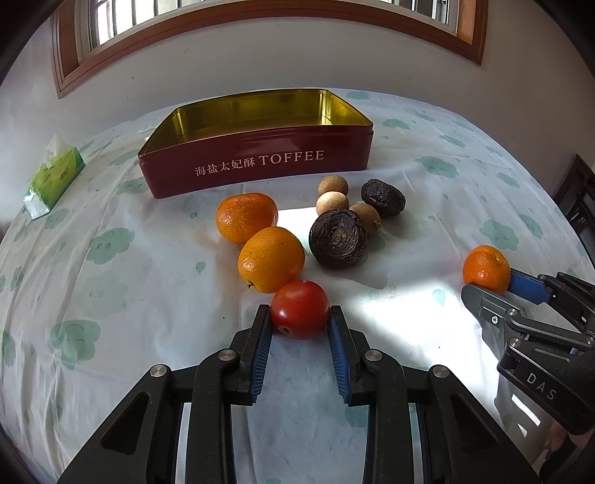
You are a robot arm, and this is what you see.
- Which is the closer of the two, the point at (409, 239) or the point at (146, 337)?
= point at (146, 337)
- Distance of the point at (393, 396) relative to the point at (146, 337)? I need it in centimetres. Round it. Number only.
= 14
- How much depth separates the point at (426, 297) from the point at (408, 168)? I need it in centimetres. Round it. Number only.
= 10
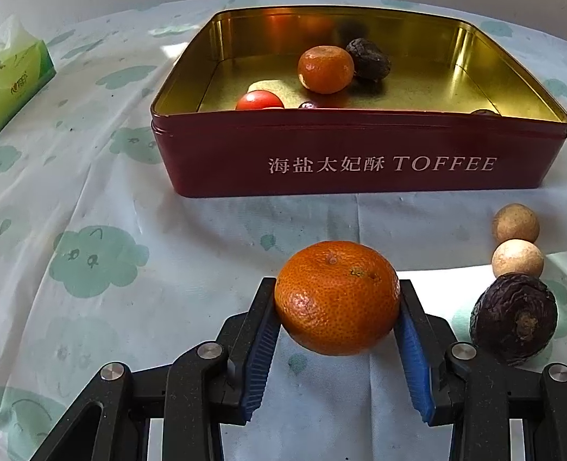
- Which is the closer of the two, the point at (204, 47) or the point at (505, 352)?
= point at (505, 352)
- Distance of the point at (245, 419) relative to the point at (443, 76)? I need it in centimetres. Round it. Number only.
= 30
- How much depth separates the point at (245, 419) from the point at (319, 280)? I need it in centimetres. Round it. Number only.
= 3
